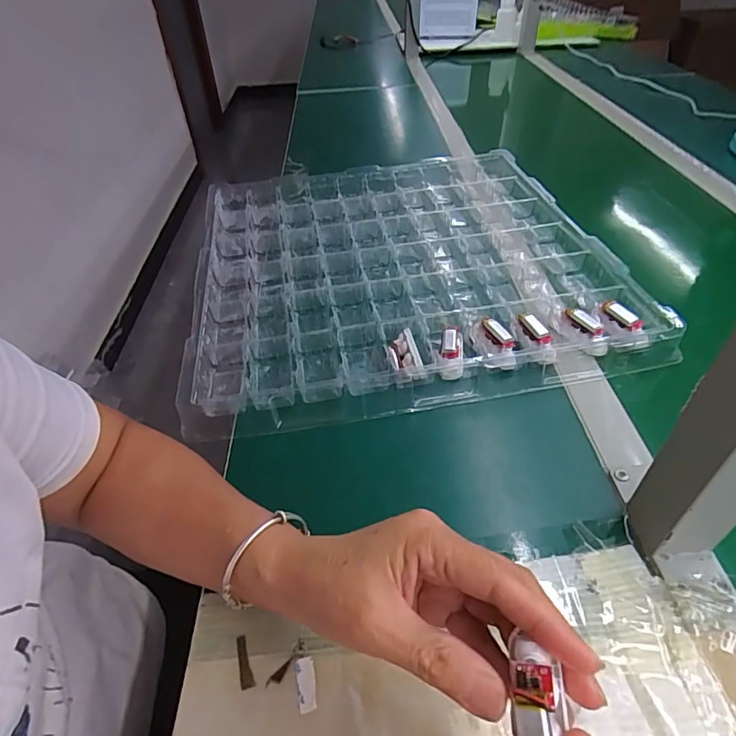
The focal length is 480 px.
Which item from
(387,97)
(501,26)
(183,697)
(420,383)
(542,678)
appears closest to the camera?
(542,678)

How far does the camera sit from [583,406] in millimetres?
439

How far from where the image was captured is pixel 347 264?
1.930 ft

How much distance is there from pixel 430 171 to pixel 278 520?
627 mm

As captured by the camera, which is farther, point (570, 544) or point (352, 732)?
point (570, 544)

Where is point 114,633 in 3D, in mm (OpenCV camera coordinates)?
(-204, 214, 384)

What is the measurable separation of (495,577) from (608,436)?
283 mm

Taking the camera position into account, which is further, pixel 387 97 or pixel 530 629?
pixel 387 97

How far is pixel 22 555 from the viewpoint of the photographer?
0.26m

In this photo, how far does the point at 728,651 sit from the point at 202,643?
311 mm

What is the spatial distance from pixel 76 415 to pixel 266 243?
15.54 inches

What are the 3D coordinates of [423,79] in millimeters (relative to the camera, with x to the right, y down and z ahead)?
(142, -745, 1230)

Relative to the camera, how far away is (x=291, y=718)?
0.867ft

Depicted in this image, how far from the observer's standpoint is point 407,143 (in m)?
1.15

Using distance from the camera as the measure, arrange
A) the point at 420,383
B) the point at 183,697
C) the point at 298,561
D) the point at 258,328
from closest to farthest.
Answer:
the point at 298,561 < the point at 183,697 < the point at 420,383 < the point at 258,328

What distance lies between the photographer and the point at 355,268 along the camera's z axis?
1.894 ft

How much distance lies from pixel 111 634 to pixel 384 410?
0.28 meters

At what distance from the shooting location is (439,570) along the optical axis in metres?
0.21

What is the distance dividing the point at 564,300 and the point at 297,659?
410 mm

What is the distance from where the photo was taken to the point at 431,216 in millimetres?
645

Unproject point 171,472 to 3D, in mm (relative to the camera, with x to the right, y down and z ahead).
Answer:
(-134, 71, 323)

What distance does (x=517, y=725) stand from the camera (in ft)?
0.59

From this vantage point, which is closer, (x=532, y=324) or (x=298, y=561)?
(x=298, y=561)
